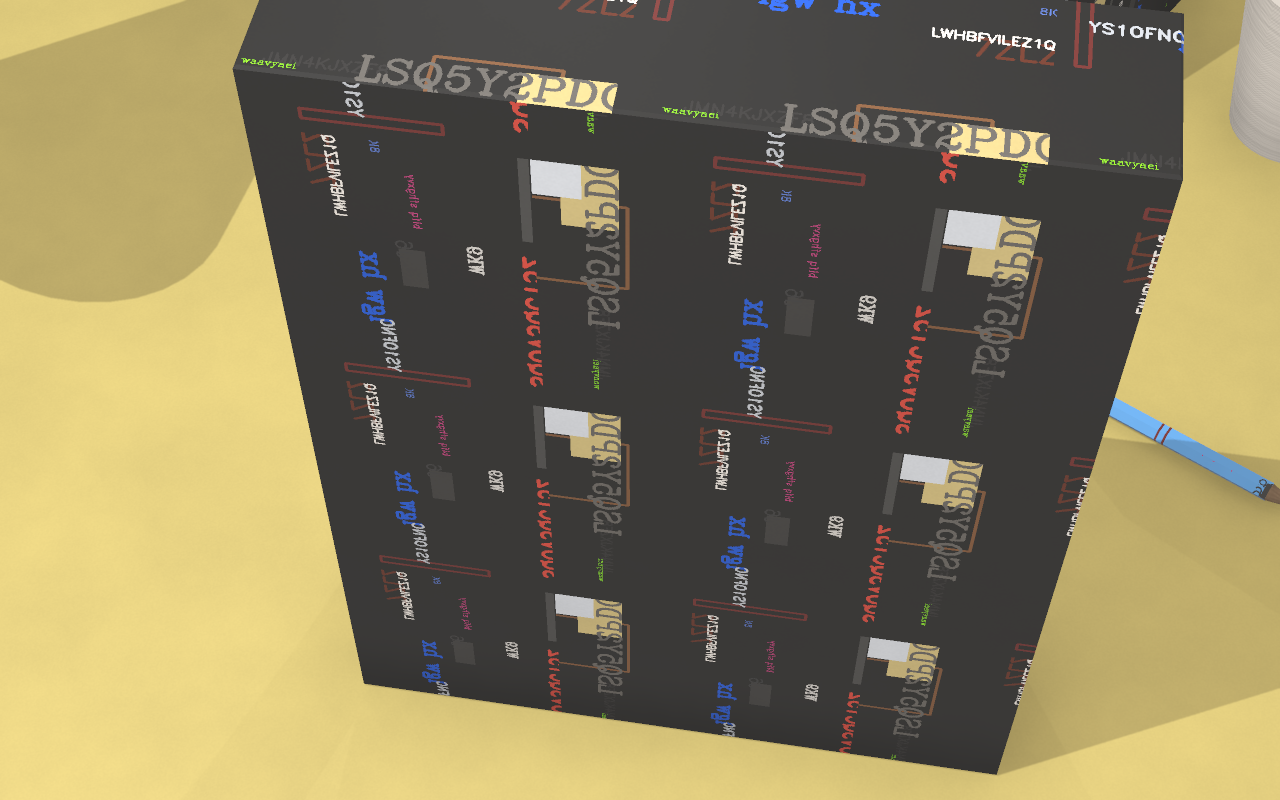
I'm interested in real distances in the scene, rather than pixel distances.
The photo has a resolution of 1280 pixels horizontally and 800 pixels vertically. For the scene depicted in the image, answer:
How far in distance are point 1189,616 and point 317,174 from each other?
373mm

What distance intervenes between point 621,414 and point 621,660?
13.4 centimetres

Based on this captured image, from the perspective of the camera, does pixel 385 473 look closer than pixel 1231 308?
Yes

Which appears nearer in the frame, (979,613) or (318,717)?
(979,613)

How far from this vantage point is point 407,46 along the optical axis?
0.478m

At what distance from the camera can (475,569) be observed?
24.99 inches

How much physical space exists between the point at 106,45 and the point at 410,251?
42.5 centimetres

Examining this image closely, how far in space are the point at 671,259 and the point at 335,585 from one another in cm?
27.3

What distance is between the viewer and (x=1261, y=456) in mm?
765

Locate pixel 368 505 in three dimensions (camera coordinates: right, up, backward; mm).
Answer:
(-80, -31, -615)

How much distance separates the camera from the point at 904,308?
19.86 inches

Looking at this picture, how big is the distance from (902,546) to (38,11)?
1.651 feet

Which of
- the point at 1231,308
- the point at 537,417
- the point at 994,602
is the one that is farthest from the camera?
the point at 1231,308

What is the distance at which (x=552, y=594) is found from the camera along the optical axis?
2.098 ft

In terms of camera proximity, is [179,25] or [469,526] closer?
[469,526]

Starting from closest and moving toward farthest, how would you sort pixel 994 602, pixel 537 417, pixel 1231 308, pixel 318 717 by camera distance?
pixel 537 417
pixel 994 602
pixel 318 717
pixel 1231 308

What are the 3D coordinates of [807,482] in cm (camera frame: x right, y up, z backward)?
(4.6, -2.3, -57.0)

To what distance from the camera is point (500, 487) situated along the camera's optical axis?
0.596 metres

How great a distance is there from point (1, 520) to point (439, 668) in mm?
178

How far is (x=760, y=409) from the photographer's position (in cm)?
54.6

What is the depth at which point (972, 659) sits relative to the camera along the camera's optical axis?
0.631m

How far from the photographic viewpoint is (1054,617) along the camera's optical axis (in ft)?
2.375

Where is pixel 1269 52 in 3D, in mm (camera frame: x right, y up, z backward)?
(243, 134, -807)
